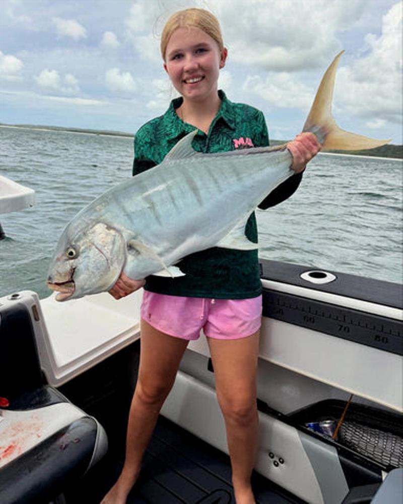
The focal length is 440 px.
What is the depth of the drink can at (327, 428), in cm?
166.7
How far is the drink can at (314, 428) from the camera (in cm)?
168.8
